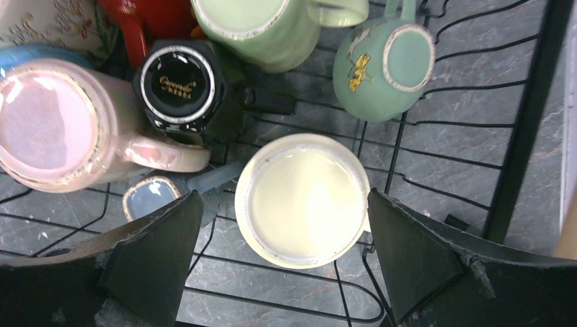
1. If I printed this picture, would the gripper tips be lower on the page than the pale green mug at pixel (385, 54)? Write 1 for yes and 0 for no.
1
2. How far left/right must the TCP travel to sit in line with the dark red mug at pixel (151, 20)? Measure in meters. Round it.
Left by 0.10 m
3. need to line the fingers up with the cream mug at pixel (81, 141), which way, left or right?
Left
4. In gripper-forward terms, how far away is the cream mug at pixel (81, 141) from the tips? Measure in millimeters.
Around 44 mm
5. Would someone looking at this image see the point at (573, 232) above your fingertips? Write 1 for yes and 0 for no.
0
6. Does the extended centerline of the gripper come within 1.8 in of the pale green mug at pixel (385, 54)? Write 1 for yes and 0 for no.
0
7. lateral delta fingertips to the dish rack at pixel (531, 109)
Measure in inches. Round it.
Right by 6 in
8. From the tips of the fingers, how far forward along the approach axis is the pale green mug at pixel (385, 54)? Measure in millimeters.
Around 121 mm
